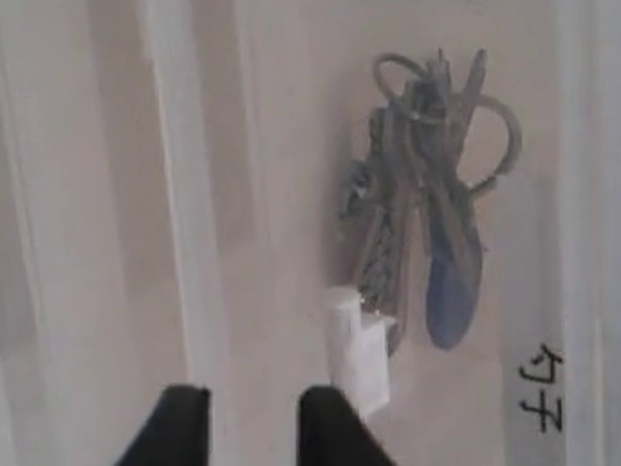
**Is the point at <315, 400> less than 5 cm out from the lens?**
no

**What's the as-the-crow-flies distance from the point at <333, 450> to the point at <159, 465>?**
~1.9 cm

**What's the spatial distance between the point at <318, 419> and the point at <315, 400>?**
~0.6 cm

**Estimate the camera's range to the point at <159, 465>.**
~9.3 cm

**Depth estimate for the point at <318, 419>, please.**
~10.6 cm

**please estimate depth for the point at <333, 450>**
~9.8 cm

